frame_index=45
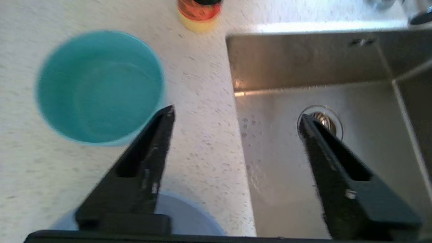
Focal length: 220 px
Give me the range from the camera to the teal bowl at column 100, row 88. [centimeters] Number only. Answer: 24.5
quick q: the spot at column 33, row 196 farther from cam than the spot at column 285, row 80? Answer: no
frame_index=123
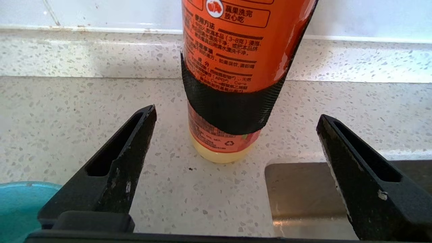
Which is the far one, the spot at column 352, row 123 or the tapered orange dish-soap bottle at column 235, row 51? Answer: spot at column 352, row 123
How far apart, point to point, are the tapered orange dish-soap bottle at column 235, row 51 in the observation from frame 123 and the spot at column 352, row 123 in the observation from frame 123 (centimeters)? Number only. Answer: 18.3
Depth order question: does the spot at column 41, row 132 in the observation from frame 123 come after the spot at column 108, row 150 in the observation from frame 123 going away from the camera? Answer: yes
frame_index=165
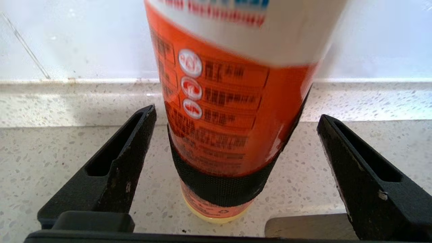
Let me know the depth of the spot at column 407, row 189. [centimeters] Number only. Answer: 7.2
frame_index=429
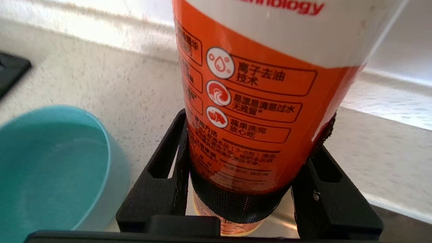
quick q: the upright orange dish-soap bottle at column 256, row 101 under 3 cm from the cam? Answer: no
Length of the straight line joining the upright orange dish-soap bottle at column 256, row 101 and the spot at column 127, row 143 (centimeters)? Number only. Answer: 21.1
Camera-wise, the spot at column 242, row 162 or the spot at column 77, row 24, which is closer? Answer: spot at column 242, row 162
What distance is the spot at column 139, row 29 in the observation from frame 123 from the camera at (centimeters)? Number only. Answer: 19.9
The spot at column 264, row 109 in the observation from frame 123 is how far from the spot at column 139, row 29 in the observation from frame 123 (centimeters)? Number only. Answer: 14.7
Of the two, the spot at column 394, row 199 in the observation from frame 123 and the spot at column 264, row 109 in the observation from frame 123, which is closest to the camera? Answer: spot at column 394, row 199 in the observation from frame 123
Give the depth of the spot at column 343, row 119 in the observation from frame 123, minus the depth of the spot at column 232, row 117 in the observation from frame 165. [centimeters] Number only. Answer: 15.0
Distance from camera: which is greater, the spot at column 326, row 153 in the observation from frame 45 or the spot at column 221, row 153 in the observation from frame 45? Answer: spot at column 221, row 153 in the observation from frame 45
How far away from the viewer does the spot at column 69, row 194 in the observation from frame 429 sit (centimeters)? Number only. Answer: 19.8
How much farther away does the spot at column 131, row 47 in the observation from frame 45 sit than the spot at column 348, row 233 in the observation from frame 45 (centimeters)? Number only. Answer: 14.6
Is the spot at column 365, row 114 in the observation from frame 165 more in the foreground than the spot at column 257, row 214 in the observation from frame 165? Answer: no
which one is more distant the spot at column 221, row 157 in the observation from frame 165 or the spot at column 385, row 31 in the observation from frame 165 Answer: spot at column 385, row 31 in the observation from frame 165
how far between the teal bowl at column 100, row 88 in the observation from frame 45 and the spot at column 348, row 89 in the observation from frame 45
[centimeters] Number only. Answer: 54.4
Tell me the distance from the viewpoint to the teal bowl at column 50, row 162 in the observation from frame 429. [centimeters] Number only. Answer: 21.1
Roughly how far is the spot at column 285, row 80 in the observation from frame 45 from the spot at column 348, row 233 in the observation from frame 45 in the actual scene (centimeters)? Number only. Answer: 42.8
